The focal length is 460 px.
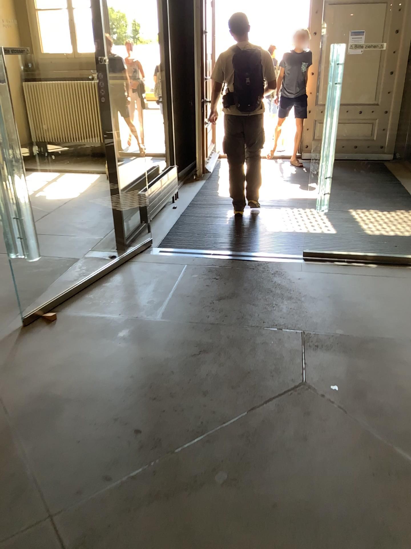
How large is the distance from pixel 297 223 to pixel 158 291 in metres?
1.85

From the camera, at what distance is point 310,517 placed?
5.23ft

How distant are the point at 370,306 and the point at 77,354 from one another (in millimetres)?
1815

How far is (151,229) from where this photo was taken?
169 inches

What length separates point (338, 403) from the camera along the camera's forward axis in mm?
2107

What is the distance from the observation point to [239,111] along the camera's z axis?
4.14m

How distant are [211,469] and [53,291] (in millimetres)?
1850

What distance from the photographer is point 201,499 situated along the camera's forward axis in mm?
1660

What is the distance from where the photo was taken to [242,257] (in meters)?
3.67

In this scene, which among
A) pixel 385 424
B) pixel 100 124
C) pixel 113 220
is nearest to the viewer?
pixel 385 424

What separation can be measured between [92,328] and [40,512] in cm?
124

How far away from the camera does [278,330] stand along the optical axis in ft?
8.83

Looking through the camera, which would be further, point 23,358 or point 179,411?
point 23,358

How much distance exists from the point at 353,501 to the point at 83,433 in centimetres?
112

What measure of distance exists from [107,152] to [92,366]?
6.02 feet

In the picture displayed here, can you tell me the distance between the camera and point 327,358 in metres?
2.44

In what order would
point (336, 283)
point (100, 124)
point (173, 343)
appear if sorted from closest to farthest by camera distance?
point (173, 343) → point (336, 283) → point (100, 124)

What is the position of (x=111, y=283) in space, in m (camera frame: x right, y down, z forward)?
(-0.68, 0.11, 3.31)

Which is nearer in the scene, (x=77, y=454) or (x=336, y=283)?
(x=77, y=454)

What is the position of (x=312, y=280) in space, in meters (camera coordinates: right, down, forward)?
(0.77, 0.09, 3.26)

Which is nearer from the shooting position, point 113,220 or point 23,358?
point 23,358

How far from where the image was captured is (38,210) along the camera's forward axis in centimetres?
469

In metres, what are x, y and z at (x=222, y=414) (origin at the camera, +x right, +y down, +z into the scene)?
(0.08, 0.66, 2.06)
